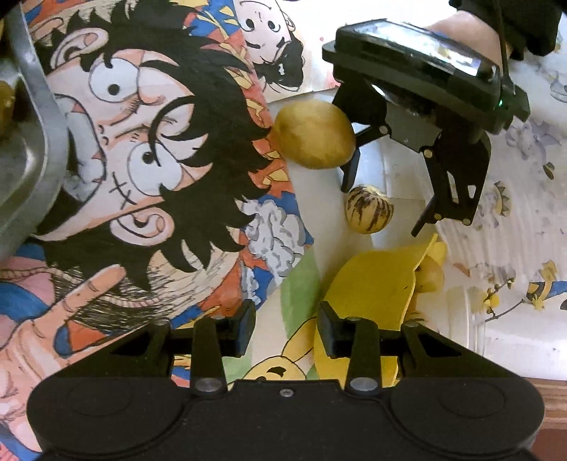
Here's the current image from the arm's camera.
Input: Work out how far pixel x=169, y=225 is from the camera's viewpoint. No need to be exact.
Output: About 13 cm.
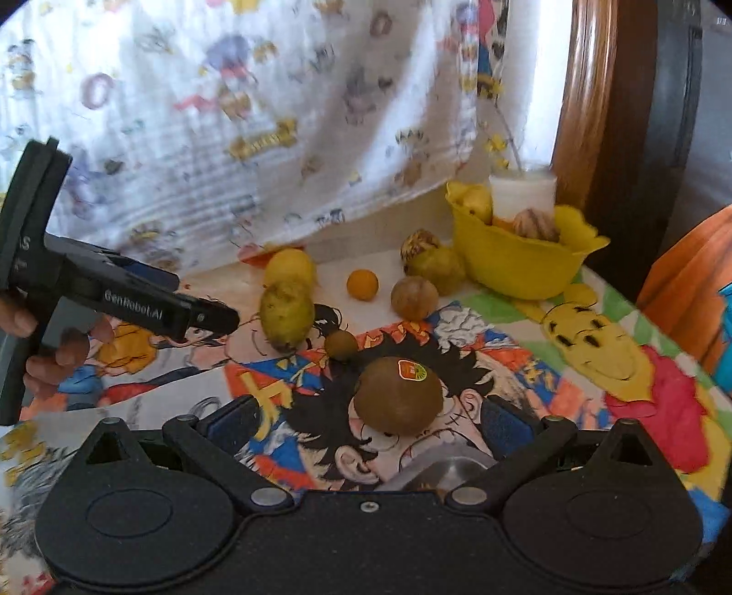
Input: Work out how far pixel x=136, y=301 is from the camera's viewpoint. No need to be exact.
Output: About 15 cm.
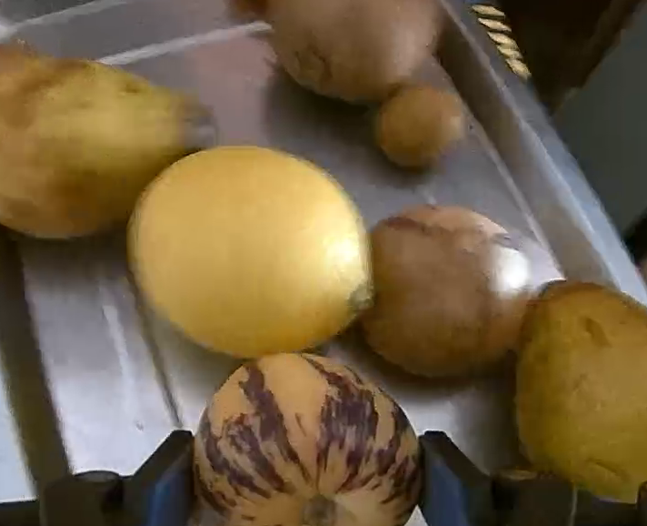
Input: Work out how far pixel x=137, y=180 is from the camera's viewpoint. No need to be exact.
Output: About 17 cm.
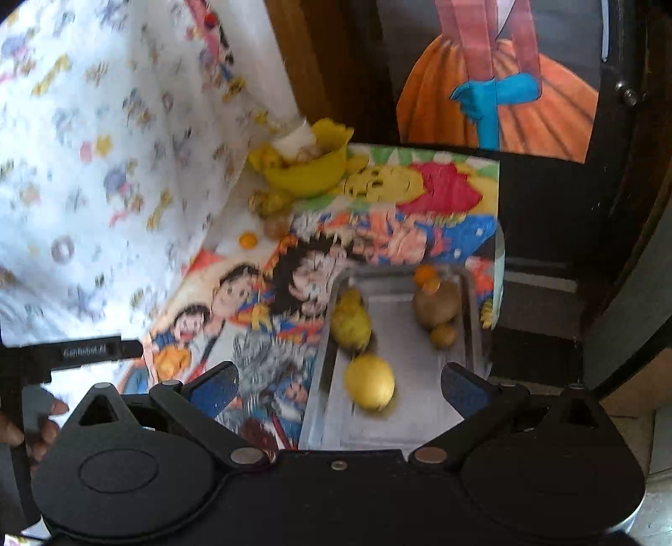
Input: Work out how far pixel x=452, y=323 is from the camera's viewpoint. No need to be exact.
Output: About 38 cm.
